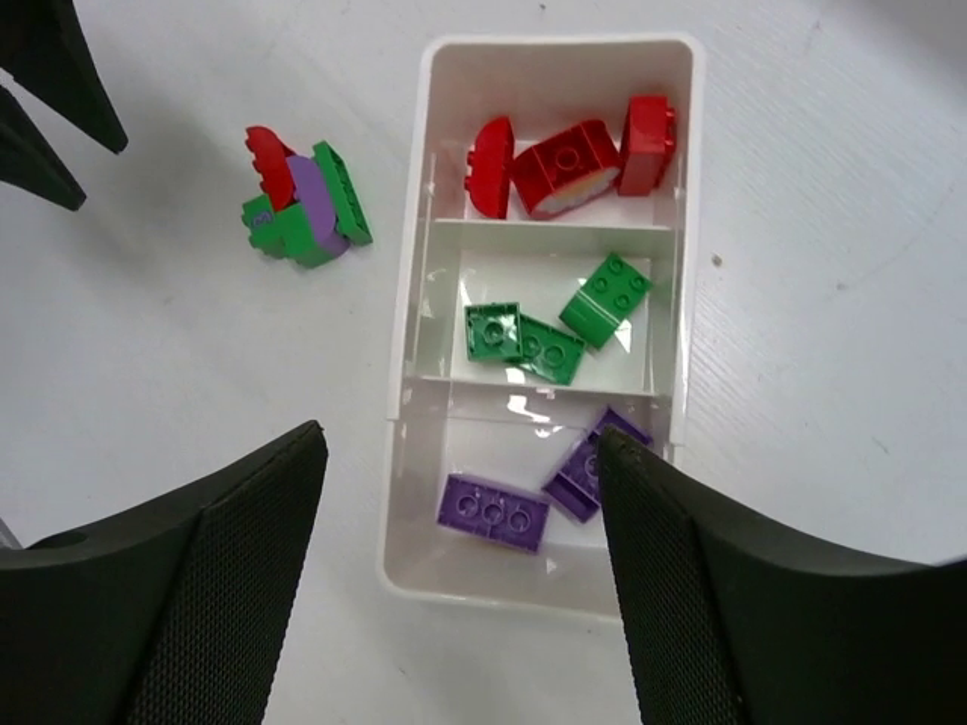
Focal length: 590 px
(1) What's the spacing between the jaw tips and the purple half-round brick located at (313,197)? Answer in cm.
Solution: 28.1 centimetres away.
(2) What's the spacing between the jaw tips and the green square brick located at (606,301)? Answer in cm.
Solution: 21.4 centimetres away.
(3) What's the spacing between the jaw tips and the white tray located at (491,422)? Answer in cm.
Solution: 22.9 centimetres away.
